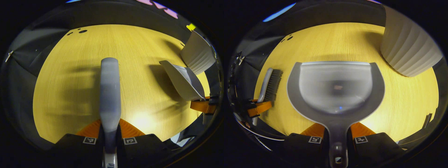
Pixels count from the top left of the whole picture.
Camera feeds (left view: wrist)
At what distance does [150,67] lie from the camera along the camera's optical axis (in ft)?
0.715

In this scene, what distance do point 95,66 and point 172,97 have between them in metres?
0.267

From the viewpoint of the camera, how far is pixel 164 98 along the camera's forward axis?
17.6 cm

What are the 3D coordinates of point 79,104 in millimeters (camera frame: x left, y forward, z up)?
(81, 170, -59)

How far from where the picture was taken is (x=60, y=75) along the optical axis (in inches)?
8.06

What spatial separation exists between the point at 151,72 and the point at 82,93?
0.712 feet

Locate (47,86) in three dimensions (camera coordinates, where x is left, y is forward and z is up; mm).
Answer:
(228, 189, -8)

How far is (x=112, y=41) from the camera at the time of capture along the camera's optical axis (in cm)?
27.0

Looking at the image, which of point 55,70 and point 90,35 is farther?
point 90,35

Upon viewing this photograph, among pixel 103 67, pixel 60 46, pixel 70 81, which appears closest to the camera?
pixel 103 67

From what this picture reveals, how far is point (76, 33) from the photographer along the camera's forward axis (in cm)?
32.5

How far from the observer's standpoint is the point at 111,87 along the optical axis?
120mm

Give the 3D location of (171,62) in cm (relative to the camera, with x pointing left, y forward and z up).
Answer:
(-25.2, 23.3, 10.3)

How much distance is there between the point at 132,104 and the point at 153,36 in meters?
0.474

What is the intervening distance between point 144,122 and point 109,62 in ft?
0.589

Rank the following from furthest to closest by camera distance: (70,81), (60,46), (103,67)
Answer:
(60,46) → (70,81) → (103,67)

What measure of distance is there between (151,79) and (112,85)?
5.62 inches

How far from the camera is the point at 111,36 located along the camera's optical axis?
28.8 cm

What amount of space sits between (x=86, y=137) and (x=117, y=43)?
333 mm

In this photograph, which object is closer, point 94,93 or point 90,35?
point 94,93

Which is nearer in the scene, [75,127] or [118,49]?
[75,127]

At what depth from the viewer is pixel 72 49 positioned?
255 millimetres

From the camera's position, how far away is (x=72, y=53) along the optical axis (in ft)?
0.801
